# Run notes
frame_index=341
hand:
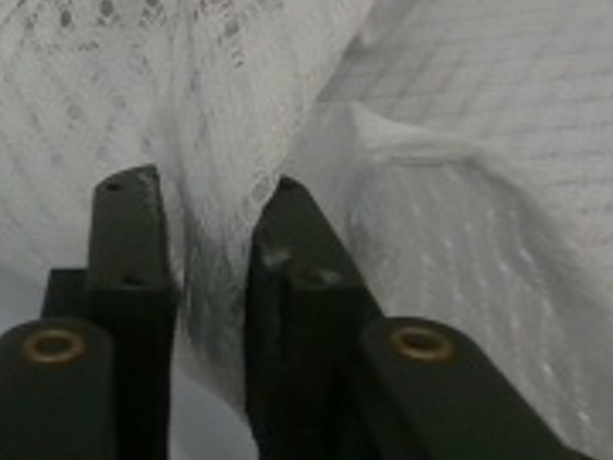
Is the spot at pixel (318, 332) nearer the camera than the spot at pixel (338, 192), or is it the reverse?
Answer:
the spot at pixel (318, 332)
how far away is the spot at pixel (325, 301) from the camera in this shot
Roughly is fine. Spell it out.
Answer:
seventy-four millimetres
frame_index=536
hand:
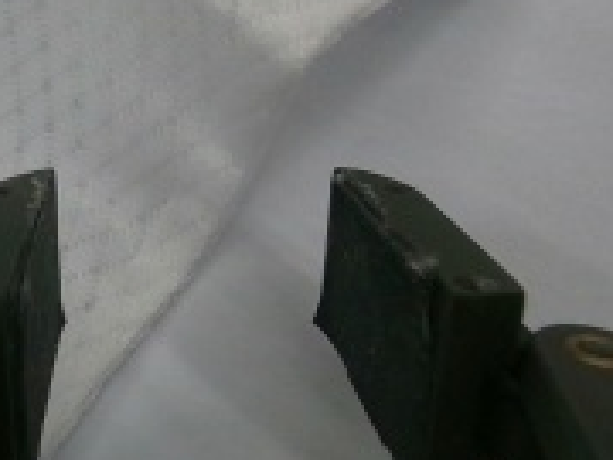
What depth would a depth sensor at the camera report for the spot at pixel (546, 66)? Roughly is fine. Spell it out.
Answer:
one hundred forty-eight millimetres
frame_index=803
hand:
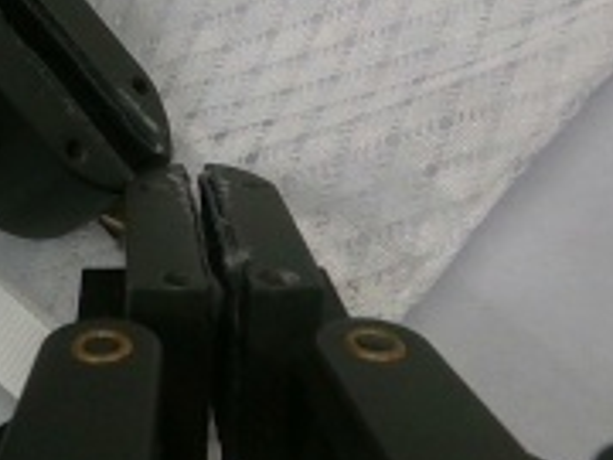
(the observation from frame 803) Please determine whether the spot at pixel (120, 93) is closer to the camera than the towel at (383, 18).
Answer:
yes
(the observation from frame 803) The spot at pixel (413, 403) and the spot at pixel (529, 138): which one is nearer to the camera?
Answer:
the spot at pixel (413, 403)
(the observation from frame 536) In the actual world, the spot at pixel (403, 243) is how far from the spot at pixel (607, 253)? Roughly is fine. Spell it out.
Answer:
sixty-five millimetres
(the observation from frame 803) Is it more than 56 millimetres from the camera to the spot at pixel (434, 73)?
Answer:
yes
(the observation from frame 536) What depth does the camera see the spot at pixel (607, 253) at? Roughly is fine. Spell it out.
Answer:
one hundred thirty-three millimetres
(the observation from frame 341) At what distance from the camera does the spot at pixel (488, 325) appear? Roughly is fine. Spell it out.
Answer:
one hundred sixteen millimetres
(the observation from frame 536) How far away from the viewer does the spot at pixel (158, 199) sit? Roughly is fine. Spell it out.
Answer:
one hundred thirty-three millimetres
